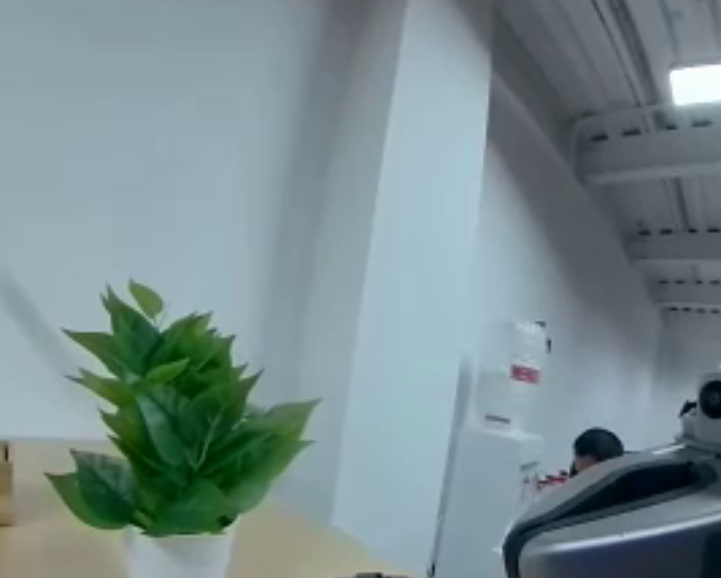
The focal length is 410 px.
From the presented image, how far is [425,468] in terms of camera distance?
4.096ft

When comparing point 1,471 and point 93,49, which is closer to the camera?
point 1,471

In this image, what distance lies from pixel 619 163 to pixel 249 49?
2.64 metres

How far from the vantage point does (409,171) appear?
1276 millimetres

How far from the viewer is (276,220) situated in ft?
4.00

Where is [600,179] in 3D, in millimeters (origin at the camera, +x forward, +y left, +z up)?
(2807, -1751, 879)

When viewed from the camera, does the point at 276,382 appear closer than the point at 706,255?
Yes

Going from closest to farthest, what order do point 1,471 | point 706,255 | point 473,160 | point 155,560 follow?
point 155,560, point 1,471, point 473,160, point 706,255

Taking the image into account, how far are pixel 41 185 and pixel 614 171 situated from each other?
3.21 metres

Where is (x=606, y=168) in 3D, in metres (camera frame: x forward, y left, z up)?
(2.745, -1.758, 0.947)

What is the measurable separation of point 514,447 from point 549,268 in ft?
4.82

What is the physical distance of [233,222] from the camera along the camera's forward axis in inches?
44.29

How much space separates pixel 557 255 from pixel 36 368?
2746mm

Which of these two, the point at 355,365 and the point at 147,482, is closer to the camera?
the point at 147,482

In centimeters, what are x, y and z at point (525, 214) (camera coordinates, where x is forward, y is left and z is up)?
(228.1, -93.2, 45.1)

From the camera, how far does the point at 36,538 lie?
33.5 cm

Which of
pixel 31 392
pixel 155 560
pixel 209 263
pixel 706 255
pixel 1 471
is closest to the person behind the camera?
pixel 155 560

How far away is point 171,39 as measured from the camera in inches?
40.43

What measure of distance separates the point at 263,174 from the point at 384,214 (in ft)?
1.22

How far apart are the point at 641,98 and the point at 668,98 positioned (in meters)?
0.18

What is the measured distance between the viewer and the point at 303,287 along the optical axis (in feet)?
4.16

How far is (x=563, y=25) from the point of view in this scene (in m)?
1.99

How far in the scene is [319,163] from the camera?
134.3 cm
